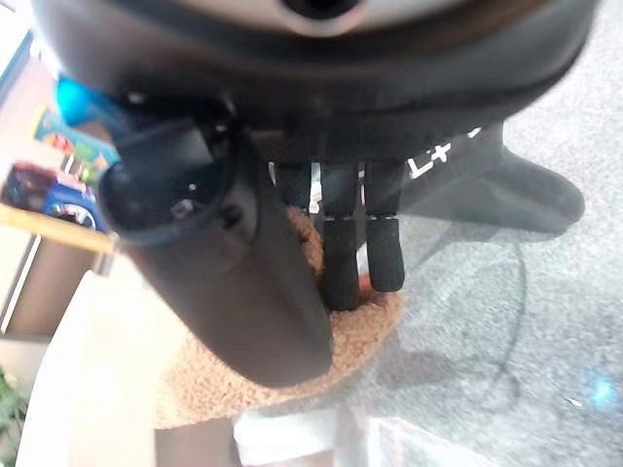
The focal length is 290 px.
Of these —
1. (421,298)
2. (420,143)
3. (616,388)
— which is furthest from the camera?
(421,298)

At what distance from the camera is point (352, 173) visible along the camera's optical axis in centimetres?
11.0

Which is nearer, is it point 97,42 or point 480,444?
point 97,42

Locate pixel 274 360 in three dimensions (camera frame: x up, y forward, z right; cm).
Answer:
(-3.1, 7.7, -1.0)

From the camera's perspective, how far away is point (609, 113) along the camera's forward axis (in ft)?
1.21

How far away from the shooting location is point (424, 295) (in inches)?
18.28

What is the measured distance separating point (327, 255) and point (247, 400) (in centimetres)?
6.5

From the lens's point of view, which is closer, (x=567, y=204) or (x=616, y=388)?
(x=616, y=388)

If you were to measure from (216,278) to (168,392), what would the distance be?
0.11m

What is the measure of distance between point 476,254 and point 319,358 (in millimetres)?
415

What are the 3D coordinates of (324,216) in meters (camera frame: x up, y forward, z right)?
(0.011, 0.118, 0.005)

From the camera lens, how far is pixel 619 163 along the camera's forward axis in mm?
346

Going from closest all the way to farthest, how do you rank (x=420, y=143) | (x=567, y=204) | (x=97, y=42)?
(x=97, y=42) < (x=420, y=143) < (x=567, y=204)

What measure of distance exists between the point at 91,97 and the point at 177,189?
0.064 ft

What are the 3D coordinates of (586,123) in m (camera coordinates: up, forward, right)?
(0.161, 0.385, 0.367)

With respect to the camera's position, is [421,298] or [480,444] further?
[421,298]

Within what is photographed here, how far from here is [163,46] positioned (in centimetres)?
3.9

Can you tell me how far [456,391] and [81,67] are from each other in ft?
1.54

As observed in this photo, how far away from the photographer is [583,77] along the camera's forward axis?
1.331 feet

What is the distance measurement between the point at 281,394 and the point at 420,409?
379mm

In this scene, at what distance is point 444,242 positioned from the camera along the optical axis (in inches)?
18.45

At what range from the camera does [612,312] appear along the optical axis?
0.31m

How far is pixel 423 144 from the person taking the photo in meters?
0.07
